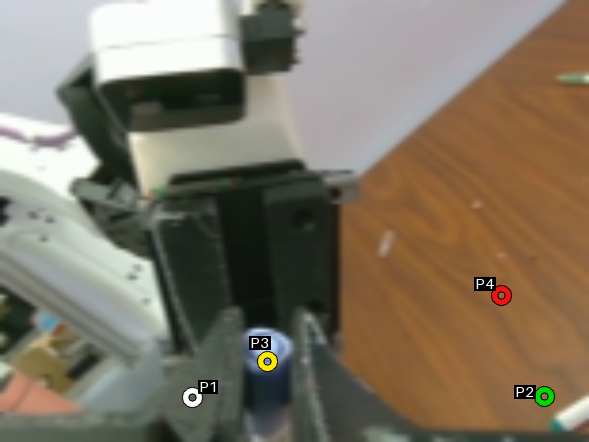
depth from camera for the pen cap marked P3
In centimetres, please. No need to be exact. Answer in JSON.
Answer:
{"answer_cm": 11}
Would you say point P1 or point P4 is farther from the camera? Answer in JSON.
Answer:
{"answer": "point P4"}
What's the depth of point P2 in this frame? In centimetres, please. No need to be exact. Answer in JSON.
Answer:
{"answer_cm": 40}
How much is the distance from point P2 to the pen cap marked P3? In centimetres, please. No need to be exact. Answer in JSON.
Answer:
{"answer_cm": 36}
